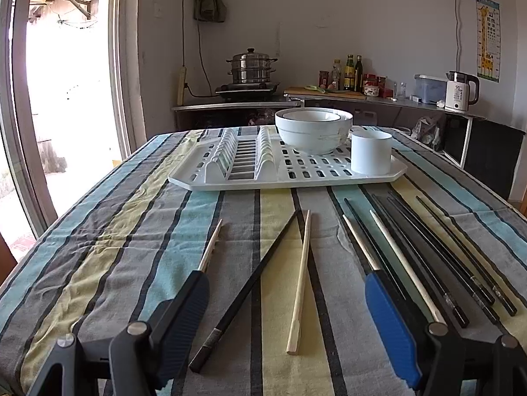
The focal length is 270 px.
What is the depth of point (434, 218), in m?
0.32
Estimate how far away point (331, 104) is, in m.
1.64
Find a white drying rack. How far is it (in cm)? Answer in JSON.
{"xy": [290, 173], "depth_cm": 43.8}
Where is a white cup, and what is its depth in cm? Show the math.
Pixel: (370, 152)
Edge pixels: (350, 151), (391, 150)
Apparent size = sqrt((391 - 350)^2 + (151 - 150)^2) = 41 px
Real size ≈ 6.5 cm
Depth = focal length * real size / apparent size = 270 * 6.5 / 41 = 42.8 cm
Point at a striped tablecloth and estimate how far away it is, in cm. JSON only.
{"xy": [124, 253], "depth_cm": 25.6}
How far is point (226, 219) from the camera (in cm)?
32.1
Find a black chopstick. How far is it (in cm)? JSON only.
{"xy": [244, 291], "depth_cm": 21.7}
